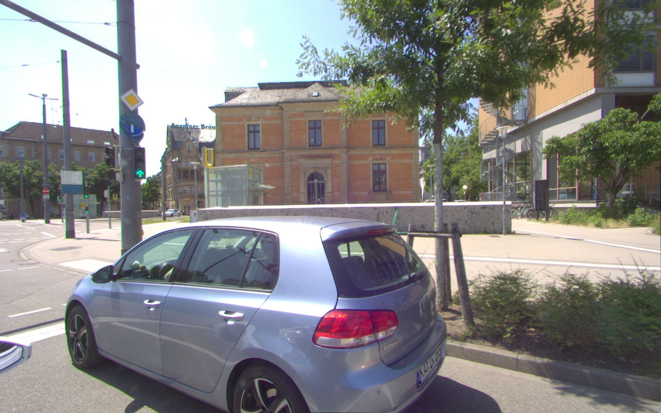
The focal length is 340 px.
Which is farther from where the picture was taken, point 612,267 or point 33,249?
point 33,249

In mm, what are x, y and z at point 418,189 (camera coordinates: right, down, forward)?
(8398, -2187, 32586)

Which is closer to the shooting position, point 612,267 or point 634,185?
point 612,267

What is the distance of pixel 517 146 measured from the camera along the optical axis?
3019cm

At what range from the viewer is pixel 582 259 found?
26.6 ft

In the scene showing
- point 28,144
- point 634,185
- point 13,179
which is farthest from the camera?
point 28,144

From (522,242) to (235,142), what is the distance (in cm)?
2846

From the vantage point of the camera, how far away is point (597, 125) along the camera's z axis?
1828 cm

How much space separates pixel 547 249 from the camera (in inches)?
388

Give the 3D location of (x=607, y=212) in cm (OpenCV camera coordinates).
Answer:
(1553, -1, 1895)

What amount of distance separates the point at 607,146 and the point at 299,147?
23.1 m

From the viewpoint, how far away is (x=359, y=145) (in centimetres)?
3293

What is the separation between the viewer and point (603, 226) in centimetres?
1640

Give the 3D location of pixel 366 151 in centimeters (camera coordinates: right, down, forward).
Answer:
(342, -568, 3286)

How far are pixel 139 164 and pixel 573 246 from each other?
1282cm

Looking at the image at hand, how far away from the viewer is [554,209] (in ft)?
82.6

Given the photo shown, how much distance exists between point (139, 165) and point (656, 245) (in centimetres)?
1552

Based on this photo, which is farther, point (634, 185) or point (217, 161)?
point (217, 161)

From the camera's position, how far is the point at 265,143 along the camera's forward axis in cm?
3346

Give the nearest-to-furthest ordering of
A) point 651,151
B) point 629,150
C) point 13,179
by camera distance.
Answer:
point 651,151, point 629,150, point 13,179

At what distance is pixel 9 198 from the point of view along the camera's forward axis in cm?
6757

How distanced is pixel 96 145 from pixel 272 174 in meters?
65.4

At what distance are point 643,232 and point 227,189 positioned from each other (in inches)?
920
